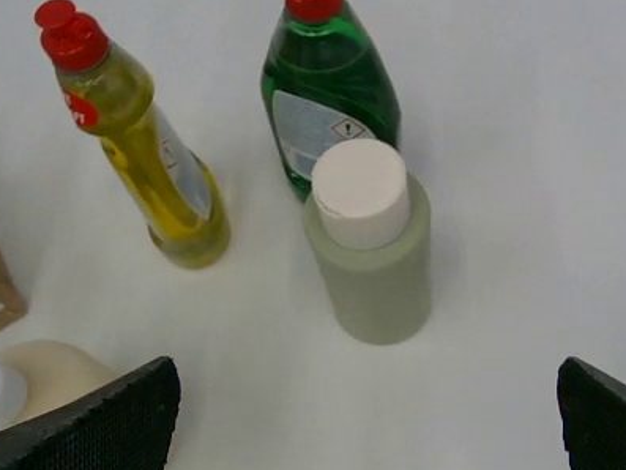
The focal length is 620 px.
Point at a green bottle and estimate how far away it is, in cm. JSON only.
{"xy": [328, 95], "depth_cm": 35.6}
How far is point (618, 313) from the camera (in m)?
0.43
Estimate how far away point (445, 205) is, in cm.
47.5
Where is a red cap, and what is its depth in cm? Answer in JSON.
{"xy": [73, 38], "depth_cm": 30.1}
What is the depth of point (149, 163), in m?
0.36
